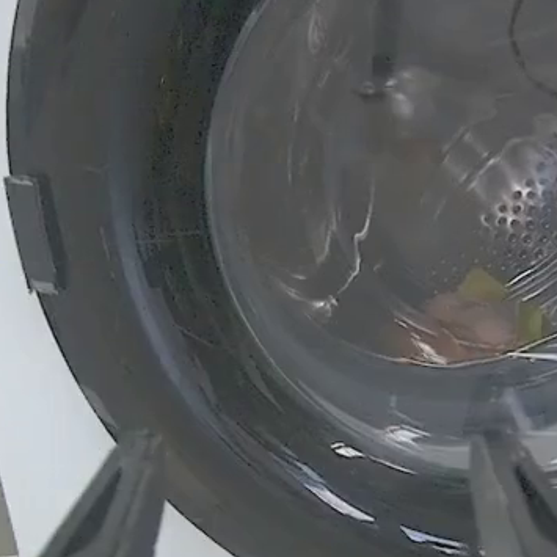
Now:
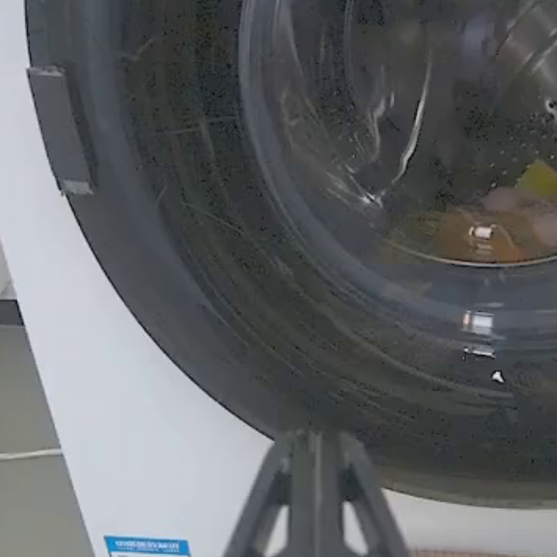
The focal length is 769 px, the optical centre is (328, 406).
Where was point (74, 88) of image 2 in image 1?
[46, 197]
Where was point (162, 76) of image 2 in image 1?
[131, 188]
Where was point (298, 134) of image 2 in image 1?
[258, 242]
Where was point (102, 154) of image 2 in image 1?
[72, 260]
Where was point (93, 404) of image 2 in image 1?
[51, 503]
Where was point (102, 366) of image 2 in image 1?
[62, 465]
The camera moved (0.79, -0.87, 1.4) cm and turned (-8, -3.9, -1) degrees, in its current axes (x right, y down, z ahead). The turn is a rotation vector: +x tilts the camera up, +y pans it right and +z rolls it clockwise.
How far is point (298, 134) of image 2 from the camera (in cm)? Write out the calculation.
Same point in image 1: (258, 242)
Lens distortion: small
With the camera's turn undone = (258, 242) rotated by (8, 3.9, 1) degrees = (313, 126)
Shift in x = 313 - 298 = 15 px
Pixels from centre = 313 - 328 = -15 px
Depth = (focal length × move right - pixels from centre × move ahead) / shift = (769 × 0.79 - (-15) × 1.4) / 15 = (607.51 - (-21)) / 15 = 628.51 / 15 = 41.9 cm
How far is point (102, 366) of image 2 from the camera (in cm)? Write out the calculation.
Same point in image 1: (62, 465)
Lens distortion: small
With the camera's turn undone = (62, 465) rotated by (8, 3.9, 1) degrees = (120, 353)
Shift in x = 120 - 102 = 18 px
Pixels from centre = 120 - 328 = -208 px
Depth = (focal length × move right - pixels from centre × move ahead) / shift = (769 × 0.79 - (-208) × 1.4) / 18 = (607.51 - (-291.2)) / 18 = 898.71 / 18 = 49.9 cm
